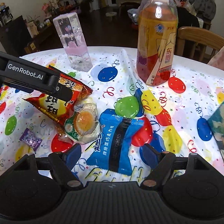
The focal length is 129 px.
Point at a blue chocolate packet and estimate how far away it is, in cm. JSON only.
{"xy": [117, 141], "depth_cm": 16.8}
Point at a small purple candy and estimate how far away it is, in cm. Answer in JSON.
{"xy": [30, 137], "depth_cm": 20.7}
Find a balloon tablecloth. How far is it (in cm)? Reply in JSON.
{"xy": [113, 72], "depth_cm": 28.5}
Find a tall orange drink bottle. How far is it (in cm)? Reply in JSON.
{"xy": [156, 45], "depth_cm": 17.3}
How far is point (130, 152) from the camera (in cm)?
19.0
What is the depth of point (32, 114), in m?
0.253
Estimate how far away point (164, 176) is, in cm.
6.2
